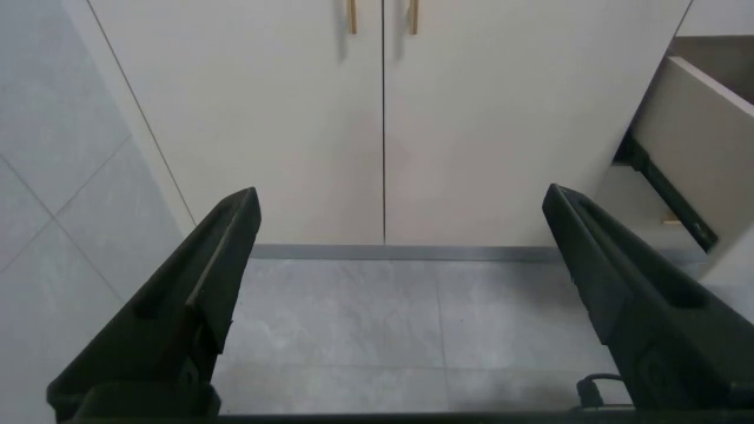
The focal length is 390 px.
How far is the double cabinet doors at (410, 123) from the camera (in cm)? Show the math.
Real size ≈ 83.9 cm
Edges: (149, 123), (628, 123)
Apparent size = 628 − 149 = 479 px
Distance from the camera = focal length × real size / apparent size = 390 × 83.9 / 479 = 68.3 cm
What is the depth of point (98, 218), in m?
0.61
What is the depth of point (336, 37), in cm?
57.0
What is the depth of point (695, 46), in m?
0.57
